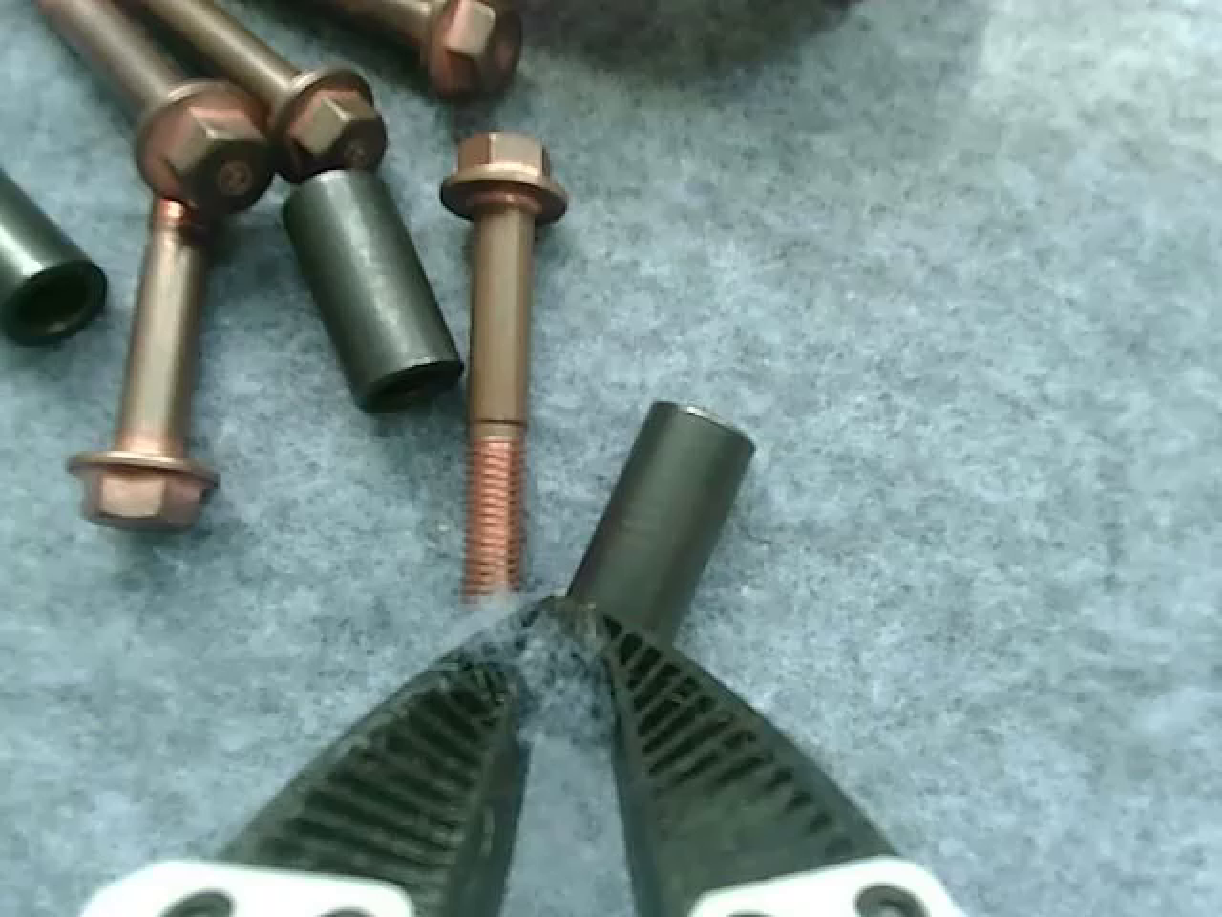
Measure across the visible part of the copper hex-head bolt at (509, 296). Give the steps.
True size: about 6.1 cm
Opposite edges: (500, 132), (523, 523)
Size in the image = sqrt((523 - 500)^2 + (523 - 132)^2) = 392 px
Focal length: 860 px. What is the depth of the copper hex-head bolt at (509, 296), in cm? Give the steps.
Distance = focal length * true size / size in the image = 860 * 6.1 / 392 = 13.4 cm
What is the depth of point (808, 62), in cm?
15.3
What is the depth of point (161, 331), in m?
0.135
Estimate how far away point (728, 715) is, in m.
0.099
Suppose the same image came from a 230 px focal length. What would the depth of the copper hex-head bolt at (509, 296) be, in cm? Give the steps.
Distance = focal length * true size / size in the image = 230 * 6.1 / 392 = 3.6 cm
